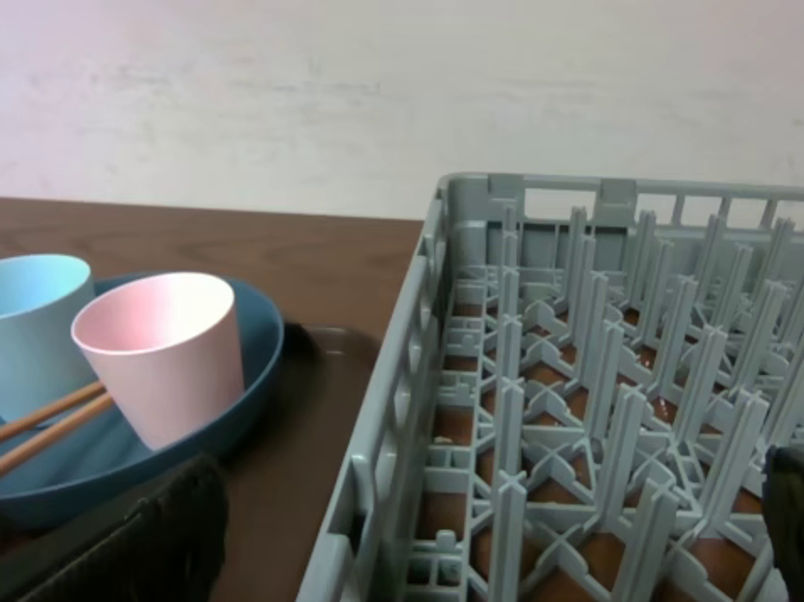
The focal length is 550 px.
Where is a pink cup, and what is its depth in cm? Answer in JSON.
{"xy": [157, 328], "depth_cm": 31.0}
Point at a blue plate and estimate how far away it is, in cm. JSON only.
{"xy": [41, 498], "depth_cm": 23.4}
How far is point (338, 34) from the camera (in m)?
0.521
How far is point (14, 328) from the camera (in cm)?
27.5
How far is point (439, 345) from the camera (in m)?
0.373
